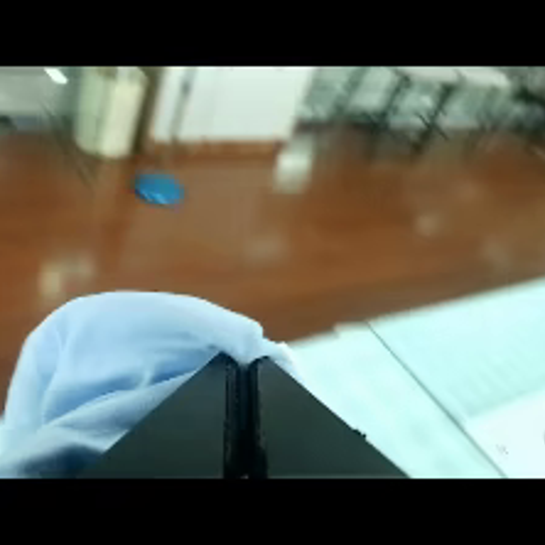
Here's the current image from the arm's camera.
Prompt: How far is it from point [116, 84] over to point [448, 89], in m? Roughly is fine. Return JSON.
Response: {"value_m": 1.6}

Prompt: What is the distance between the camera and point [303, 82], in m? Roughly is fine. Return JSON.
Response: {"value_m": 2.1}

Prompt: What's the camera-distance offset of point [116, 84] beyond point [536, 425], in m? Roughly is fine. Return JSON.
Response: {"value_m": 0.6}

Prompt: What distance is point [352, 379] from the camera at, in m? Roughly is fine. Return JSON.
Response: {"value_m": 1.0}

